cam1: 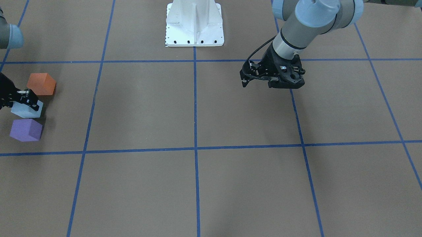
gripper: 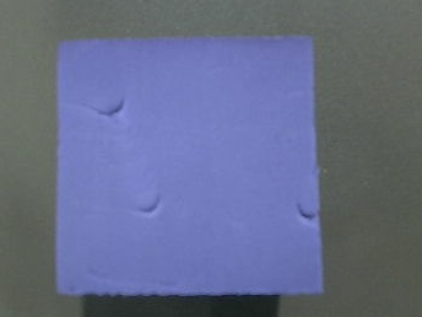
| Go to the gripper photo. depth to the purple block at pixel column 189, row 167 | 13.1cm |
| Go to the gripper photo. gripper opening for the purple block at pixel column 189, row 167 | 6.0cm |
